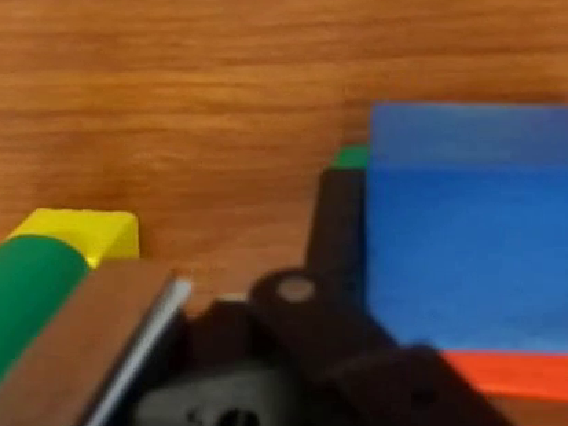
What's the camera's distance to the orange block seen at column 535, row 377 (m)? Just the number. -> 0.224
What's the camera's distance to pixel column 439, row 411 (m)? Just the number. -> 0.093
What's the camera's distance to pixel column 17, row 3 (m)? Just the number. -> 0.264
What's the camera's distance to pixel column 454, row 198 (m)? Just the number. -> 0.142
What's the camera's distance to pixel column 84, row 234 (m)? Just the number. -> 0.266
